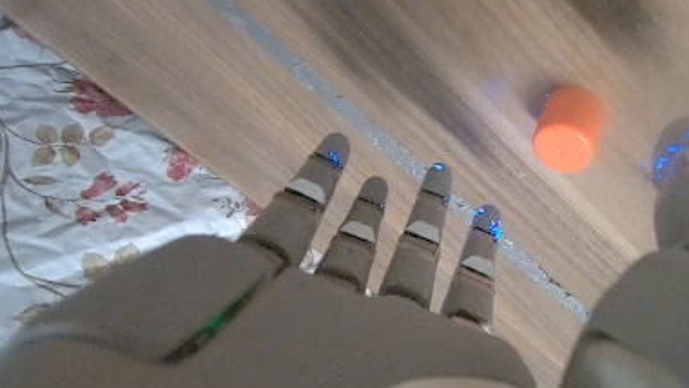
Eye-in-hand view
Less than 40 cm between the lens and pixel (437,20)?
Yes.
Find which of pixel (196,129) and pixel (504,135) lies farther from the camera. Use a full sentence.
Given pixel (196,129) and pixel (504,135), the farther one from the lens is pixel (196,129).
Tell which is farther away: pixel (622,193) or pixel (223,178). Use a full sentence.
Given pixel (622,193) and pixel (223,178), the farther one from the lens is pixel (223,178).
If you measured straight from pixel (223,178) to pixel (78,243) with a ruler, what would you get? Use a full sentence.
In the real scene, pixel (223,178) and pixel (78,243) are separated by 13.3 cm, point to point.
farther from camera: pixel (271,158) or pixel (78,243)? Use a full sentence.
In this photo, of pixel (271,158) and pixel (78,243), the more distant one is pixel (78,243).
